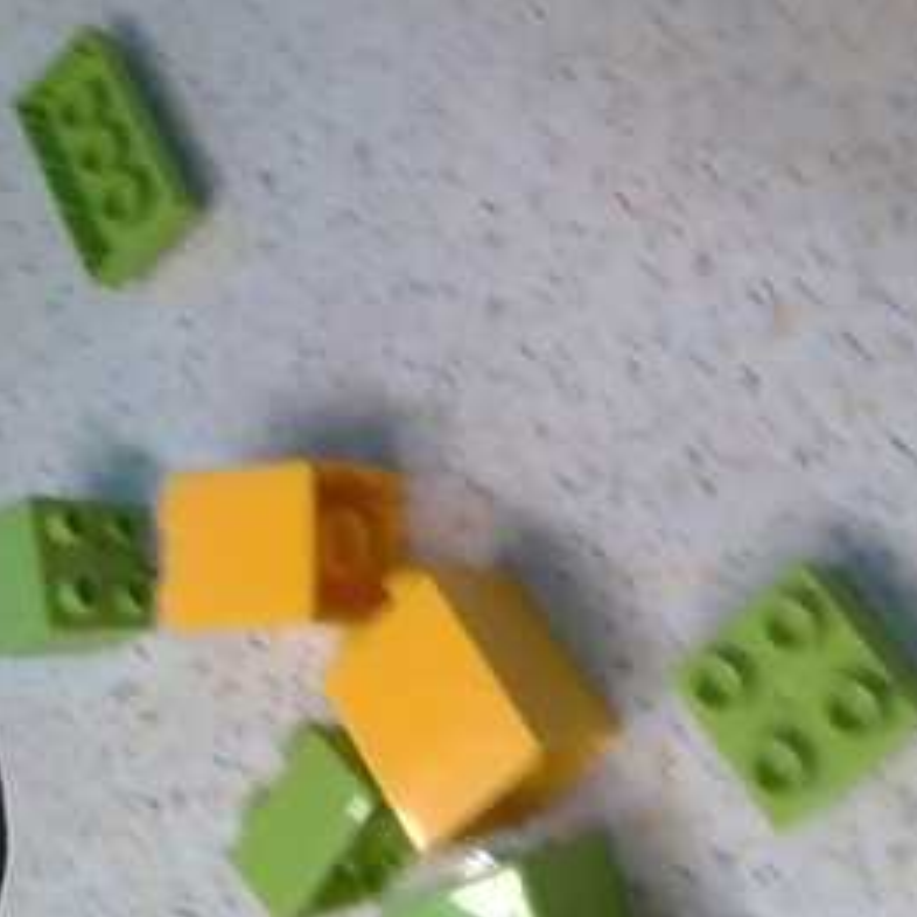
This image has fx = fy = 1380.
To tow the yellow brick at <474, 719> over to the green brick at <799, 687>, which way should the robot drag it, left or right?
1. right 2. left
1
If the light green lego at <61, 561> is towed to the left on screen, is it being pulled toward the green brick at <799, 687>?
1. no 2. yes
1
Which sideways nudge to the yellow brick at <474, 719> is the risky one with the light green lego at <61, 561> nearby, right or left from the camera's view?
1. left 2. right
1
